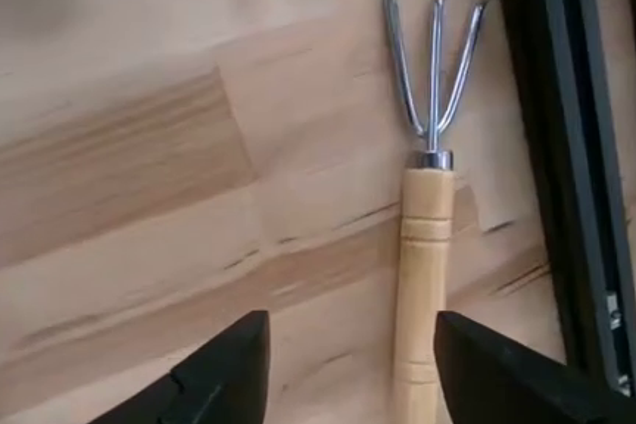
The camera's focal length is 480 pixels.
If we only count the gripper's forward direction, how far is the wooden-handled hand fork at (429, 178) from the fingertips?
~66 millimeters
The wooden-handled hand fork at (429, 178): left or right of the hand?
right
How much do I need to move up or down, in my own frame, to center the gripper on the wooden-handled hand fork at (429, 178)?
20 millimeters up
